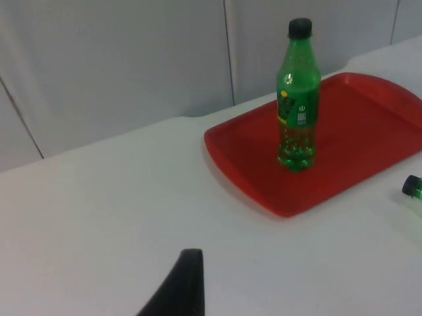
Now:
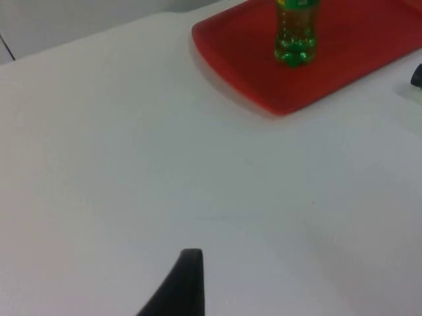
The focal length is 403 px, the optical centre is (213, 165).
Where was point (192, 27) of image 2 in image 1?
[205, 133]
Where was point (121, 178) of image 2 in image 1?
[137, 277]
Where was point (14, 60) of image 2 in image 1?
[42, 158]
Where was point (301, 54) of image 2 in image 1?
[302, 161]
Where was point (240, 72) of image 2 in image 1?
[247, 176]
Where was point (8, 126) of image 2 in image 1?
[34, 224]
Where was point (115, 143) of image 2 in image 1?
[132, 242]
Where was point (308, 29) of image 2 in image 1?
[307, 139]
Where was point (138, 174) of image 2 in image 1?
[153, 274]
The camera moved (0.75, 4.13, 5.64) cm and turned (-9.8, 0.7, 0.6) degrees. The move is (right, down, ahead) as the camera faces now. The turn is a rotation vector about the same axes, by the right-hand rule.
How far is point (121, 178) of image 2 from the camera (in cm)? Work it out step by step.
Match in image 1: (137, 277)
Lens distortion: small
Without the rotation = (137, 277) rotated by (9.8, -0.7, -0.6) degrees = (135, 206)
Shift in y = 206 − 178 = 28 px
Pixels from centre = 206 − 165 = 41 px
Depth = (focal length × move down − pixels from centre × move ahead) / shift = (403 × 4.13 − 41 × 5.64) / 28 = (1664.39 − 231.24) / 28 = 1433.15 / 28 = 51.2 cm
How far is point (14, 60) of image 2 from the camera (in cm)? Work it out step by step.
Match in image 1: (42, 158)
Lens distortion: small
Without the rotation = (42, 158) rotated by (9.8, -0.7, -0.6) degrees = (33, 90)
Shift in y = 90 − 60 = 30 px
Pixels from centre = 90 − 165 = -75 px
Depth = (focal length × move down − pixels from centre × move ahead) / shift = (403 × 4.13 − (-75) × 5.64) / 30 = (1664.39 − (-423)) / 30 = 2087.39 / 30 = 69.6 cm
